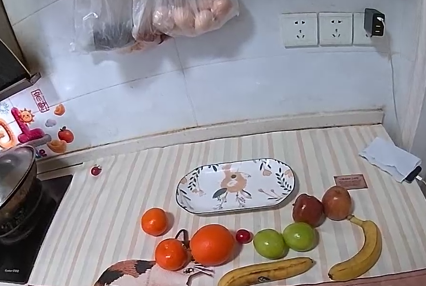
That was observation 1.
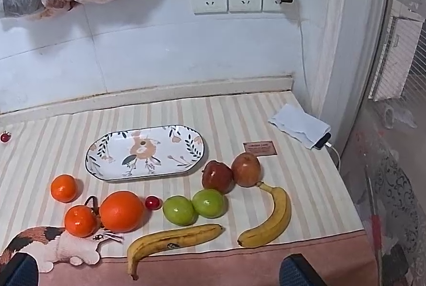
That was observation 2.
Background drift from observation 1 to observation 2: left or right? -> left
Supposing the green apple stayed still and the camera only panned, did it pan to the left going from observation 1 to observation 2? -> no
